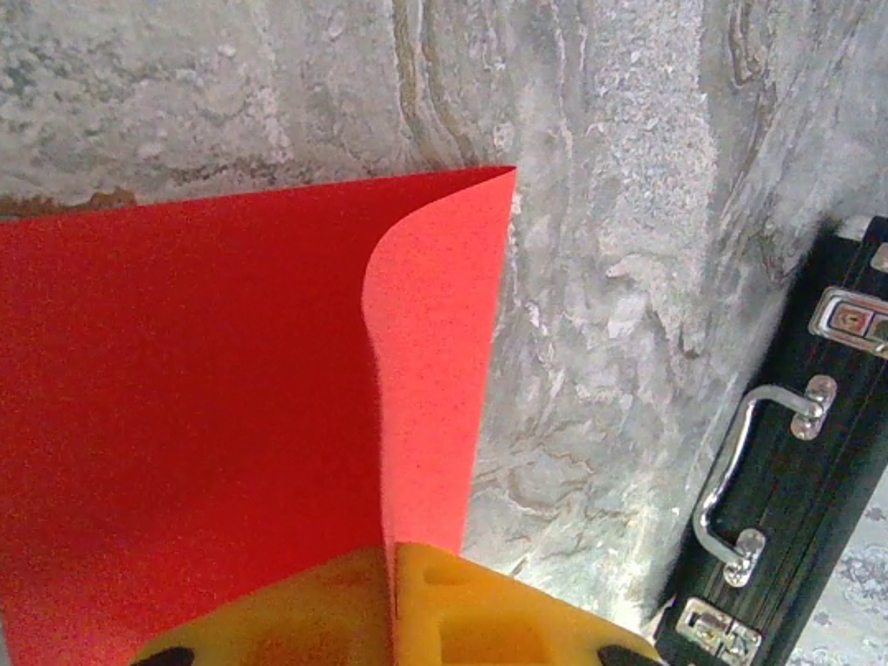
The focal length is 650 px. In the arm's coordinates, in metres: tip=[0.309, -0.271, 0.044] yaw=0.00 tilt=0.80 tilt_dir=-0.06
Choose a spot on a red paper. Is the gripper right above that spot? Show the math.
Red paper: at (214, 394)
Spot straight below the gripper: (283, 496)
Offset right in the image ≈ -0.009 m
Offset up in the image ≈ 0.023 m
Image right, in the arm's axes = (cos(yaw), sin(yaw)) = (cos(0.00), sin(0.00)) = (1.000, 0.000)
Image up, in the arm's axes = (-sin(yaw), cos(yaw)) = (0.000, 1.000)
Move = offset right × image right + offset up × image up = -0.009 × (1.000, 0.000) + 0.023 × (0.000, 1.000) = (-0.009, 0.023) m
New position = tip + move = (0.309, -0.271) + (-0.009, 0.023) = (0.300, -0.248) m
Distance to move = √((-0.009)² + 0.023²) = 0.025 m
Lined up (within 0.02 m)? 0.025 ≥ 0.02, so no
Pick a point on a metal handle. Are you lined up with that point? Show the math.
Metal handle: at (738, 558)
Spot straight below the gripper: (283, 496)
Offset right in the image ≈ 0.279 m
Offset up in the image ≈ -0.206 m
Image right, in the arm's axes = (cos(yaw), sin(yaw)) = (cos(0.00), sin(0.00)) = (1.000, 0.000)
Image up, in the arm's axes = (-sin(yaw), cos(yaw)) = (0.000, 1.000)
Move = offset right × image right + offset up × image up = 0.279 × (1.000, 0.000) + (-0.206) × (0.000, 1.000) = (0.279, -0.206) m
New position = tip + move = (0.309, -0.271) + (0.279, -0.206) = (0.588, -0.477) m
Distance to move = √(0.279² + (-0.206)²) = 0.347 m
Lined up (within 0.02 m)? 0.347 ≥ 0.02, so no
